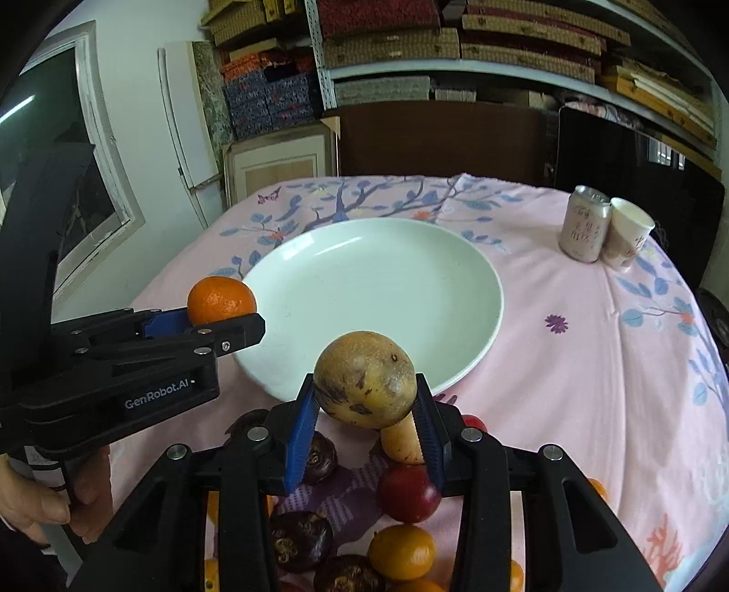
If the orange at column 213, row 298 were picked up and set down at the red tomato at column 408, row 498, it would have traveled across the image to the right.
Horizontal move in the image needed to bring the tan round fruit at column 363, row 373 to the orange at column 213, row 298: left.
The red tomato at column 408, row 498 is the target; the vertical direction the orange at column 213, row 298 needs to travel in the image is down.
